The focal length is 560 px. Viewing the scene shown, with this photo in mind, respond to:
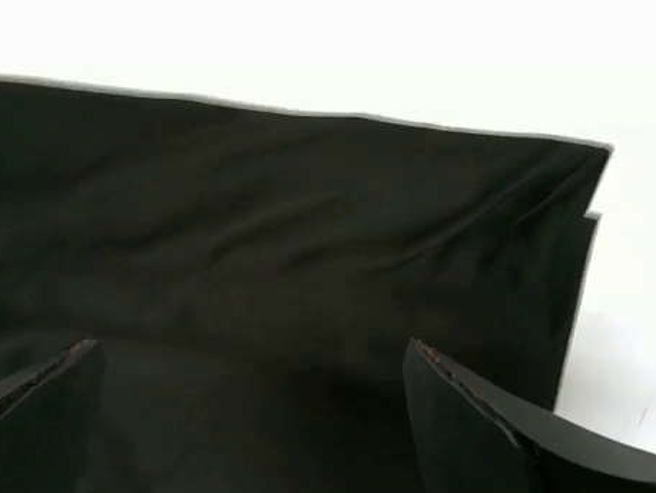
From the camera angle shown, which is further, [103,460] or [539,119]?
[103,460]

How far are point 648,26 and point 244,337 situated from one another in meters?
0.219

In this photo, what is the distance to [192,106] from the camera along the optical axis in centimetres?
27.7

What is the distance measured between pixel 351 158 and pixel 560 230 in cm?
9.6

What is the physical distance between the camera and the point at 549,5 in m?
0.254

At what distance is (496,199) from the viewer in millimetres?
253

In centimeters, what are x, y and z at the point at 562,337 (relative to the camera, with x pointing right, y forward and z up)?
(10.0, 24.7, -3.9)

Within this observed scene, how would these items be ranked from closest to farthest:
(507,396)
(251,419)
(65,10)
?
1. (507,396)
2. (251,419)
3. (65,10)

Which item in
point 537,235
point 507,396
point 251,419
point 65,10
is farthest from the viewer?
point 65,10

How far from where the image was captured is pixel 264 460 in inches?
10.63

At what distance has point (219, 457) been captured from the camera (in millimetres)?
274

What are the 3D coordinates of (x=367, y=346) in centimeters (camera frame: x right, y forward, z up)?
(1.8, 26.1, -4.6)

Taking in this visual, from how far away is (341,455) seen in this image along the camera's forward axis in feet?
0.861

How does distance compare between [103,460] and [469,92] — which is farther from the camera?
[103,460]

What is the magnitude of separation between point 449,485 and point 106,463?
23.5 centimetres

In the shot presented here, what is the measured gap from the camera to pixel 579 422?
0.808 ft

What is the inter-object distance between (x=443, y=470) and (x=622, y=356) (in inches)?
6.40

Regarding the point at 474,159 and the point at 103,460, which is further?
the point at 103,460

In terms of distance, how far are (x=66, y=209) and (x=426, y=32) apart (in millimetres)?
199

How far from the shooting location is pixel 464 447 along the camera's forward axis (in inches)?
4.08

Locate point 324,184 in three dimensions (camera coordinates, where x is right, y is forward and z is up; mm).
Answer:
(-2, 267, 29)

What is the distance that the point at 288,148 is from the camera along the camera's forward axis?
270 mm

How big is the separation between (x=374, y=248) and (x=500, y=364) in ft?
0.249
